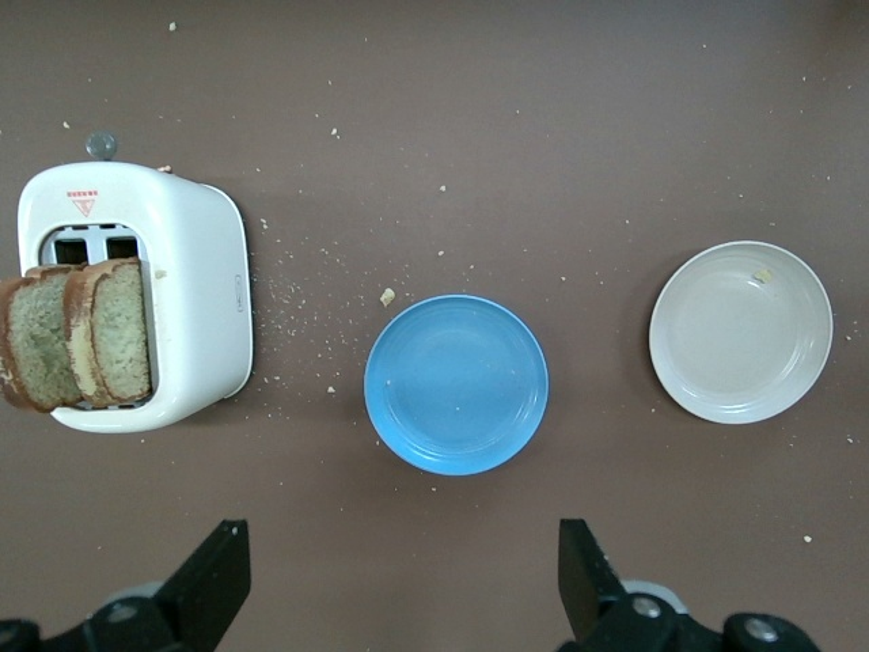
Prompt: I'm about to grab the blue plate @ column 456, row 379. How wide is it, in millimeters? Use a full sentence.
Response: Width-wise, the blue plate @ column 456, row 379 comes in at 197 mm.

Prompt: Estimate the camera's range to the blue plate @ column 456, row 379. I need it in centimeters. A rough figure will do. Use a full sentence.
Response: The depth of the blue plate @ column 456, row 379 is 58 cm.

